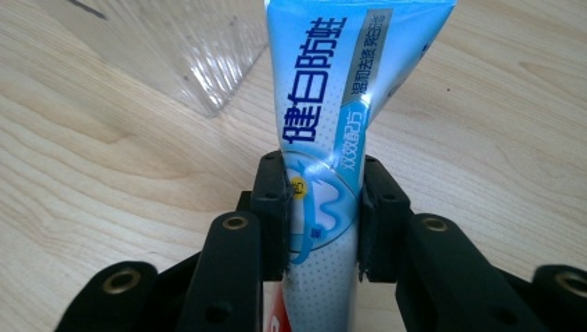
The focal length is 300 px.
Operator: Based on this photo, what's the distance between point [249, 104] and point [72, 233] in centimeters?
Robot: 13.2 centimeters
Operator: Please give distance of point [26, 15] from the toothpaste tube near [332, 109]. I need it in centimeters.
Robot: 26.4 centimeters
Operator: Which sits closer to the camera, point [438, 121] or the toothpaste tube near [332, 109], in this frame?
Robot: the toothpaste tube near [332, 109]
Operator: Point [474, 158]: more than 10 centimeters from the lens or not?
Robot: yep
